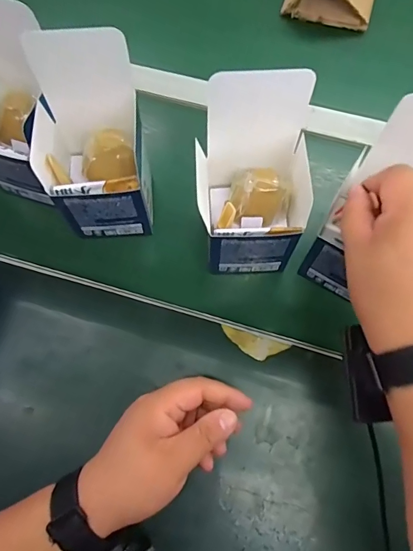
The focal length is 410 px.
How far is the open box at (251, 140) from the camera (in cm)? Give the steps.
Edge pixels: (255, 70), (251, 273)
Physical size ≈ 18.4 cm
Size in the image = √((255 − 251)² + (273 − 70)²) = 203 px
Distance from the camera = focal length × physical size ÷ size in the image = 410 × 18.4 ÷ 203 = 37.2 cm
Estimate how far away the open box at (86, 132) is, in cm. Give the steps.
Edge pixels: (81, 28), (95, 237)
Physical size ≈ 19.7 cm
Size in the image = √((95 − 81)² + (237 − 28)²) = 209 px
Distance from the camera = focal length × physical size ÷ size in the image = 410 × 19.7 ÷ 209 = 38.6 cm
